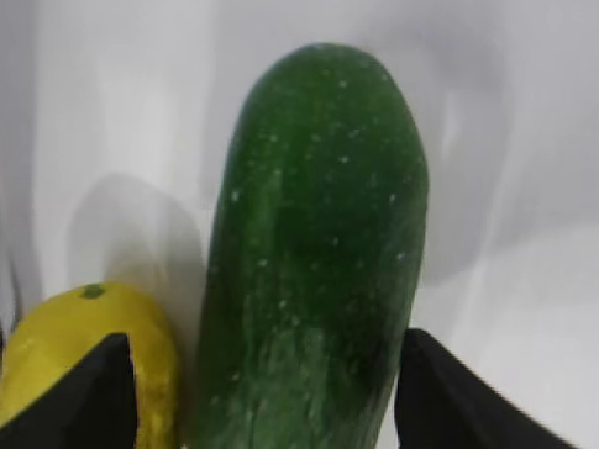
Prompt: In the left-right direction, how far is the lemon @ (151,399) from the fingers?
Options: left: 3cm | right: 3cm
Response: left: 3cm

Prompt: My camera shows the lemon @ (151,399); should I move up or down in this frame to point straight at it?
Options: down | up
Response: down

Prompt: If we only count the gripper's forward direction, how far is the lemon @ (151,399) from the fingertips?
Options: 4cm | 2cm
Response: 4cm

